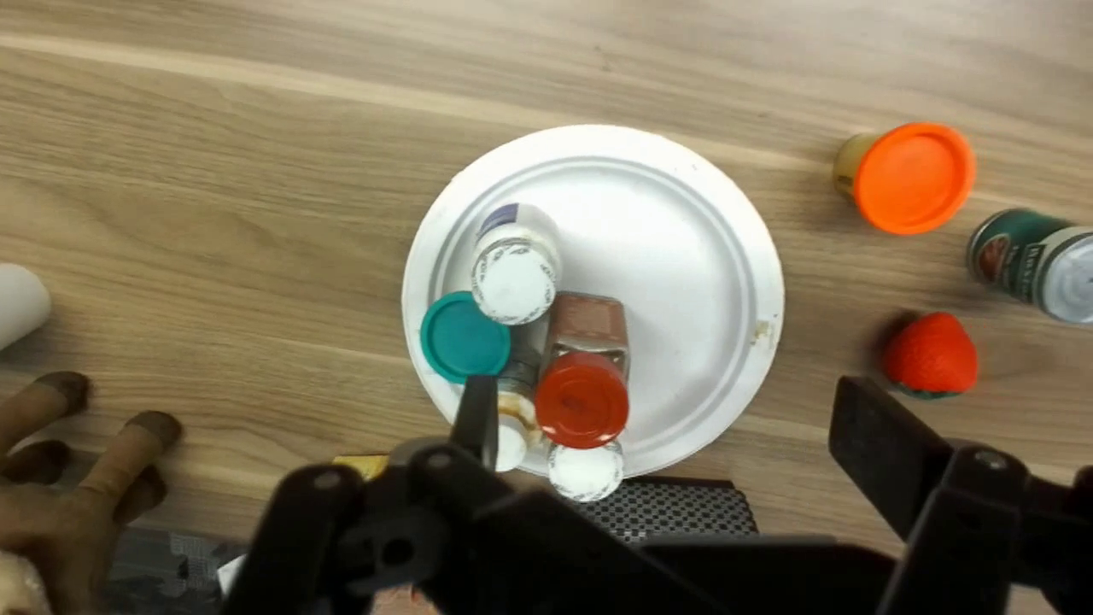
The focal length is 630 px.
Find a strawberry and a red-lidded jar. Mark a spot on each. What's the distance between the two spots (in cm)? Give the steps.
Strawberry: at (930, 355), depth ≈ 33.9 cm
Red-lidded jar: at (581, 401), depth ≈ 28.4 cm
Offset in the image plane ≈ 19.2 cm
Depth offset = 33.9 - 28.4 = 5.5 cm
Distance = √(offset in the image plane² + depth offset²) = √(19.2² + 5.5²) = 20.0 cm
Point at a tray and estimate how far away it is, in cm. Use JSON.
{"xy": [682, 240], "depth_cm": 36.3}
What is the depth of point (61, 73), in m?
0.358
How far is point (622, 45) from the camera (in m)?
0.334
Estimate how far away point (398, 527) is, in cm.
11.1
